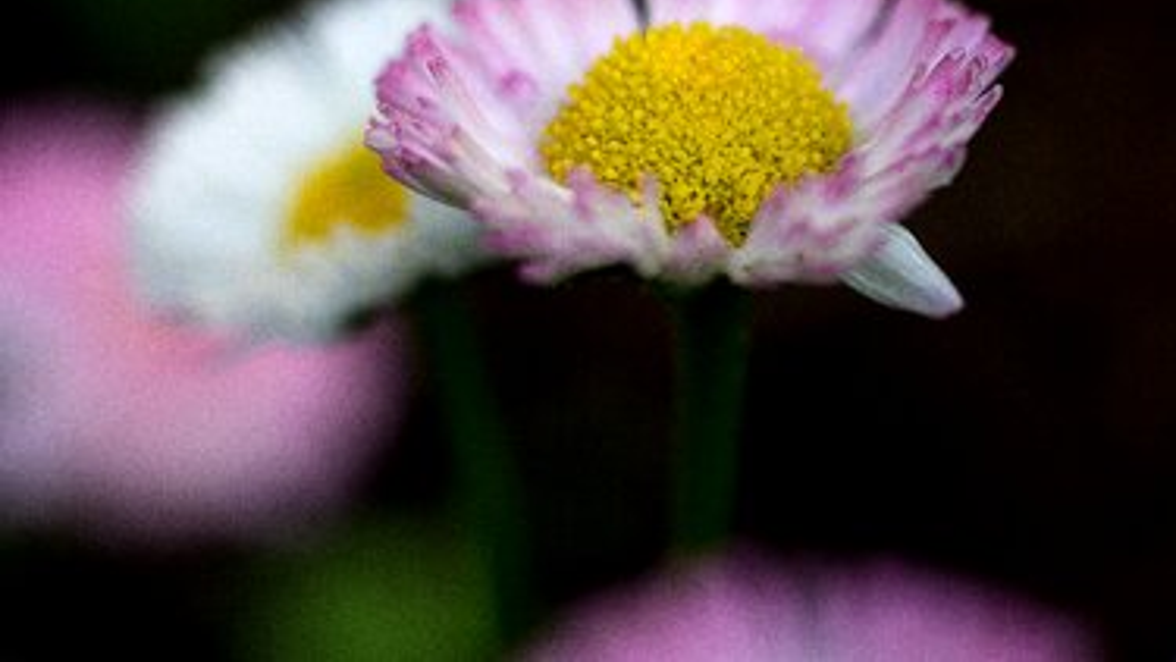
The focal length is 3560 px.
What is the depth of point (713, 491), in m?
0.121
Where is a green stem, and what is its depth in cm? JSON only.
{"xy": [707, 409], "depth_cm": 12.0}
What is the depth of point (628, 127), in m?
0.120
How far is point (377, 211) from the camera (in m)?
0.142
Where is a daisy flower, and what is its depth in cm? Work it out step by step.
Position in the image: (694, 108)
Opposite edges: (381, 95), (976, 127)
Size in pixels = √((976 − 381)² + (127 − 95)²) = 596 px
Real size ≈ 2.0 cm
Depth = focal length × real size ÷ size in pixels = 3560 × 2.0 ÷ 596 = 11.9 cm
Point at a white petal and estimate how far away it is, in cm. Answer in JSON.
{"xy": [904, 277], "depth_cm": 11.3}
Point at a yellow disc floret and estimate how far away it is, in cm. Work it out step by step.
Position in the image: (700, 120)
Opposite edges: (550, 123), (851, 123)
Size in pixels = 851 − 550 = 301 px
Real size ≈ 1.0 cm
Depth = focal length × real size ÷ size in pixels = 3560 × 1.0 ÷ 301 = 11.8 cm
